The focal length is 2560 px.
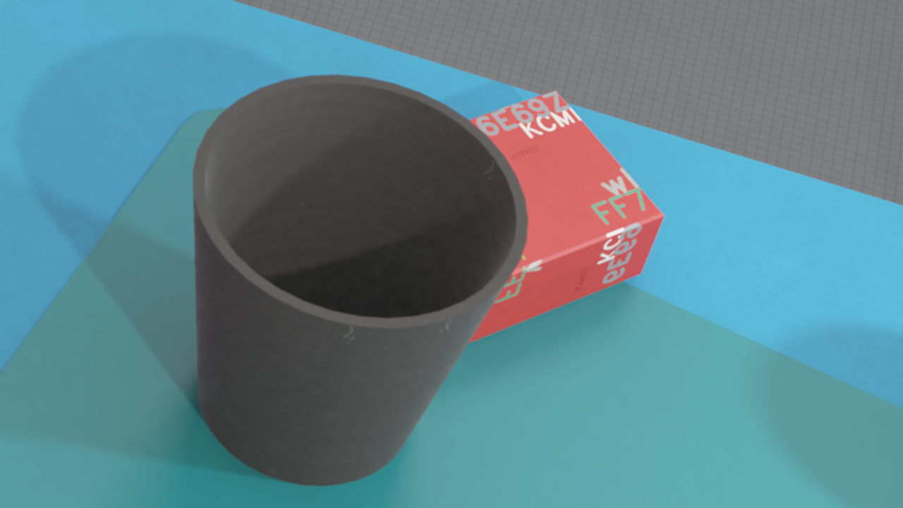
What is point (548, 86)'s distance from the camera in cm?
191.5

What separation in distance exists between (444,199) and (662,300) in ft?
0.326

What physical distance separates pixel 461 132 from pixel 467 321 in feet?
0.192

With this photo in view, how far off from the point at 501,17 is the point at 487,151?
4.345 feet

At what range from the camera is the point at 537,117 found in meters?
0.729

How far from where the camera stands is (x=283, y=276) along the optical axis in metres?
0.681

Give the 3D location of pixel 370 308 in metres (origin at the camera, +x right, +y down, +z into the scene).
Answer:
(-0.022, 0.015, 0.686)

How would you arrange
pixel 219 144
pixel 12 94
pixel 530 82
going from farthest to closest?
pixel 530 82 > pixel 12 94 > pixel 219 144

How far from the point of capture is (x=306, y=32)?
2.532ft

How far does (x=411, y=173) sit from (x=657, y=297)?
10.4 cm

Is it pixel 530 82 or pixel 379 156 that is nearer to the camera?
pixel 379 156

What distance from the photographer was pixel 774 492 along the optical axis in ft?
2.265

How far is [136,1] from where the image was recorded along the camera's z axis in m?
0.765

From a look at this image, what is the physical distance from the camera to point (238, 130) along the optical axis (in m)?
0.633

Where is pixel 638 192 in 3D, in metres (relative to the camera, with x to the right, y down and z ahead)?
(0.053, -0.017, 0.717)

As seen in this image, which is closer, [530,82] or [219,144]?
[219,144]

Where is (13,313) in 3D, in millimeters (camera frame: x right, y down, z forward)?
(-116, 16, 676)

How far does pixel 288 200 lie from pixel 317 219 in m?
0.012

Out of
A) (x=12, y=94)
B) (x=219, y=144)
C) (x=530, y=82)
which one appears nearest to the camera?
(x=219, y=144)

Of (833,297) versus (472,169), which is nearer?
(472,169)

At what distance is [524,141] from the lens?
0.721 metres

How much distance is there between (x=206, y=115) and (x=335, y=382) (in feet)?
0.491

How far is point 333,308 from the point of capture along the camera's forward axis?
0.691 metres
